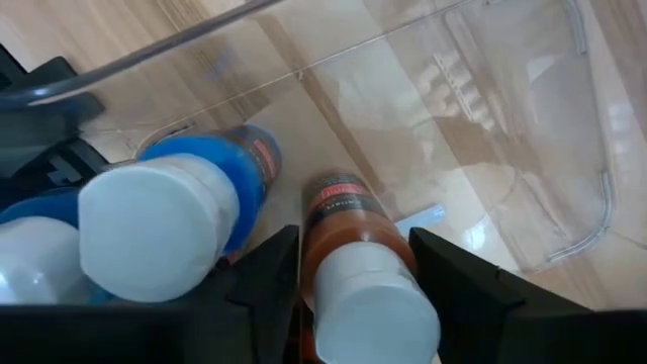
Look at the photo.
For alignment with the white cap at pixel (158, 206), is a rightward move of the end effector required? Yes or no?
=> no
